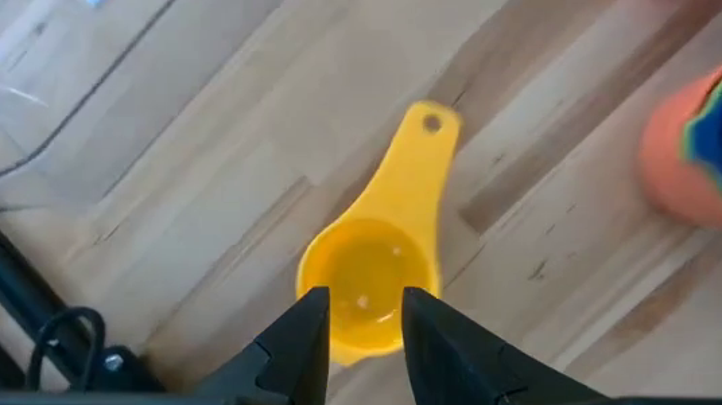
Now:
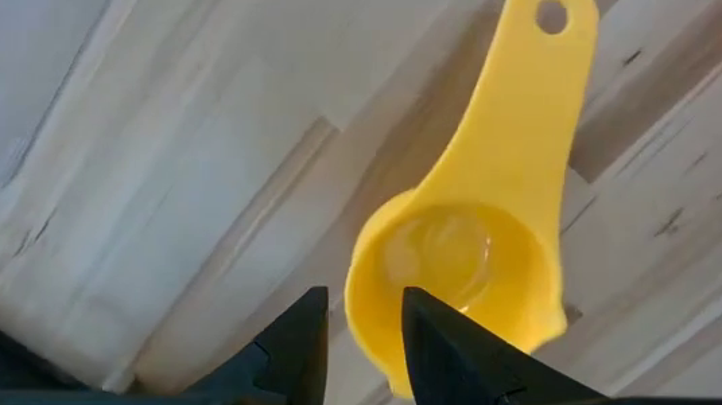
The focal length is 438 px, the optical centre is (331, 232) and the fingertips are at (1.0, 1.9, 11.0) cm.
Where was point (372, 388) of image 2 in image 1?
[331, 374]
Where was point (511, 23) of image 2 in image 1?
[407, 126]
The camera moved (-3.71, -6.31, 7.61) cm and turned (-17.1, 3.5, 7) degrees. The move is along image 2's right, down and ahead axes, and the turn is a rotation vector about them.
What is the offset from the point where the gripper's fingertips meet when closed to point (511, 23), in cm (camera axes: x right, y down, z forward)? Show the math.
Match in image 1: (407, 126)
Lens distortion: small
Corrected for the turn = (407, 126) rotated by (17.1, -3.5, -7) degrees = (364, -35)
Parallax in x = 364 - 511 = -147 px
Pixels from centre = 364 - 331 = 33 px
Depth = (focal length × move right - pixels from centre × move ahead) / parallax = (438 × (-3.71) - 33 × 7.61) / (-147) = (-1624.98 - 251.13) / (-147) = -1876.11 / (-147) = 12.8 cm
Right of the camera = (x - centre x) × depth / focal length = (511 - 331) × 12.8 / 438 = 5.3 cm
Down from the camera = (y - centre y) × depth / focal length = (23 - 232) × 12.8 / 438 = -6.1 cm
From the fingertips = (right, down, depth) - fingertips = (5.3, -6.1, 12.8) - (1.0, 1.9, 11.0) = (4.3, -8.0, 1.8) cm
Would the fingertips close on that exact spot? no
